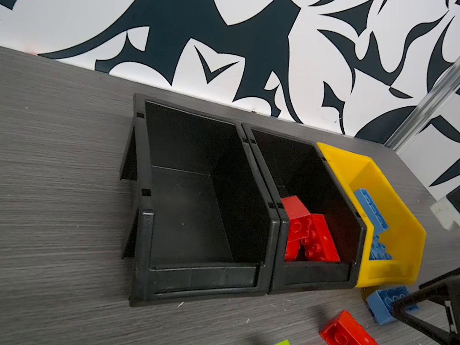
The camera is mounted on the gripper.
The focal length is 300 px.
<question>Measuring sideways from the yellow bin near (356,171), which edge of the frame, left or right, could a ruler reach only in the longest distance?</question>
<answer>left</answer>
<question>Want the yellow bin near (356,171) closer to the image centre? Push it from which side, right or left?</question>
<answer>right</answer>
